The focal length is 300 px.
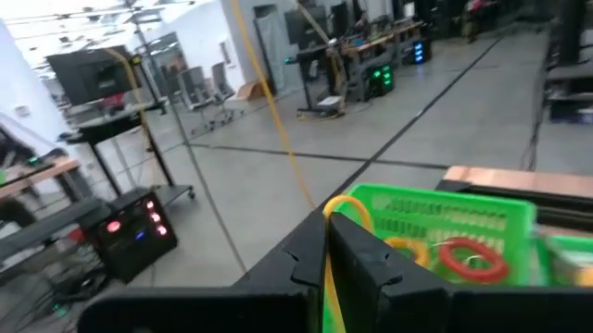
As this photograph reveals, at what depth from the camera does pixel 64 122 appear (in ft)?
11.074

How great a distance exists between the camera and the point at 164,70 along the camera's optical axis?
15.837 feet

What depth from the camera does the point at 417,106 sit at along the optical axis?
12.355 ft

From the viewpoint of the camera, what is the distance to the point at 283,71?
18.275ft

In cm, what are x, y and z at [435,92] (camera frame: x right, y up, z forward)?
(189.8, 107.7, 413.4)

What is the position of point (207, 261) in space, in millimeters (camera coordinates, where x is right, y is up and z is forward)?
(-611, -611, 1991)

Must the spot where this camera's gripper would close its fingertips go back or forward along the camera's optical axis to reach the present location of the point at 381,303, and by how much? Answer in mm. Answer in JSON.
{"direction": "back", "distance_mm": 52}

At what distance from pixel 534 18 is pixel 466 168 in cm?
731.0

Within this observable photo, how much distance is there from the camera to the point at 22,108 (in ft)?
10.214

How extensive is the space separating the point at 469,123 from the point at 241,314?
3446mm

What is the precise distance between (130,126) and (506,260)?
2.697 m

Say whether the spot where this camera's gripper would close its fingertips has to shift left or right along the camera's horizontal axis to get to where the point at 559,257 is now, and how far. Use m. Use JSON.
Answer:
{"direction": "right", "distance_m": 0.130}

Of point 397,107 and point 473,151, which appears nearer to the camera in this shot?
point 473,151

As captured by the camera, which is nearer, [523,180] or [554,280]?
[554,280]

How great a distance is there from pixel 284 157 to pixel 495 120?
2.132m

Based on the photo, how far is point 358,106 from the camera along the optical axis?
4.382 meters

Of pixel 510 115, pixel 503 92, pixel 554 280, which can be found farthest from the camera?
pixel 503 92

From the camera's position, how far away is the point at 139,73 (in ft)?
7.786

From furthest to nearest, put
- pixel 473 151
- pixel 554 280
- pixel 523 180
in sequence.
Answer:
pixel 473 151 → pixel 523 180 → pixel 554 280

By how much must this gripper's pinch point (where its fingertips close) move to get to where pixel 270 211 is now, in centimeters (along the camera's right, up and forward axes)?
(-23.7, -31.1, 226.8)

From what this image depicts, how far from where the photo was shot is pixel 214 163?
3653 mm

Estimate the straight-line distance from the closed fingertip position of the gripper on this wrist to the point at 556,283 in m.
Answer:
0.151

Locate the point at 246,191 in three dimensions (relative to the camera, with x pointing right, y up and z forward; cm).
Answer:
(-48.3, -19.9, 279.9)

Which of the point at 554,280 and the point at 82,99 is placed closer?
the point at 554,280

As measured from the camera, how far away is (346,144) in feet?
10.620

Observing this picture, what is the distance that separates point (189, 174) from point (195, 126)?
1.820m

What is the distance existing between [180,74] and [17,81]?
83.72 inches
